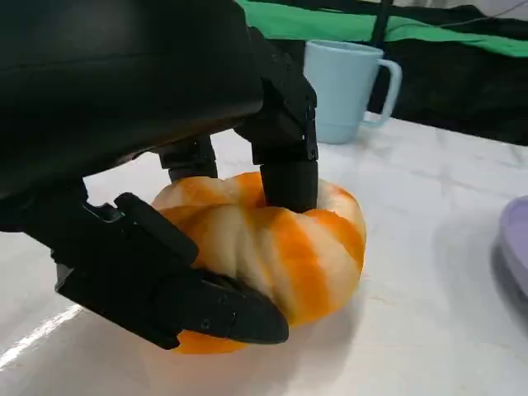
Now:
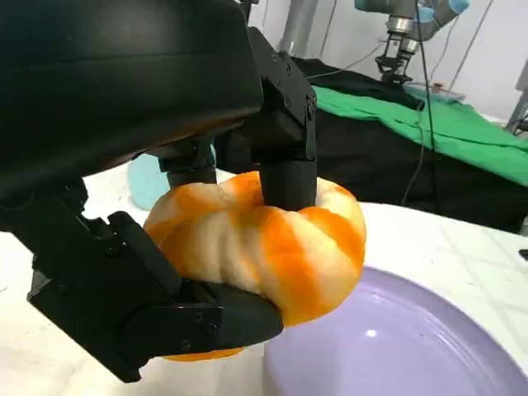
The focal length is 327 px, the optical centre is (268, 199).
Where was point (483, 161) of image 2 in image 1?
out of view
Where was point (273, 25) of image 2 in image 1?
out of view
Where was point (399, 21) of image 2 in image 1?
out of view
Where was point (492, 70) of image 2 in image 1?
out of view
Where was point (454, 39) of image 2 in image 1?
out of view
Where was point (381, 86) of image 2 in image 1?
out of view
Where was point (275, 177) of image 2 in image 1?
moved
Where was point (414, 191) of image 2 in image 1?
out of view
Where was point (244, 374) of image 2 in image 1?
[478, 295]
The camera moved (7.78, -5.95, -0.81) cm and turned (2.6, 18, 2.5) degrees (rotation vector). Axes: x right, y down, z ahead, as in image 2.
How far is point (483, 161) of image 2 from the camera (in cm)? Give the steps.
Same point in image 1: out of view, so can't triangulate
Depth ≈ 68.8 cm
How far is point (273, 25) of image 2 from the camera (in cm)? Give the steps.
Same point in image 1: out of view, so can't triangulate
Depth ≈ 185.4 cm
